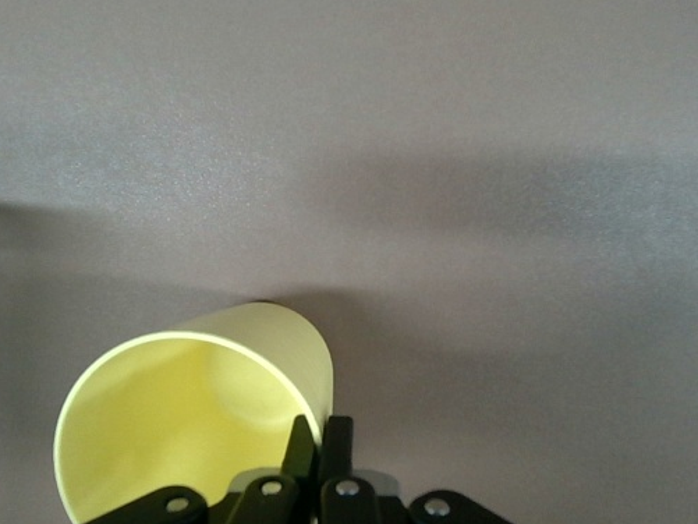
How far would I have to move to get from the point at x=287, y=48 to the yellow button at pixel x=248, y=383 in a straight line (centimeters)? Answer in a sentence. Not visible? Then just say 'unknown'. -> unknown
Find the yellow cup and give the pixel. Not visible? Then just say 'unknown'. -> x=177, y=418
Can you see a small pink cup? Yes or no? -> no
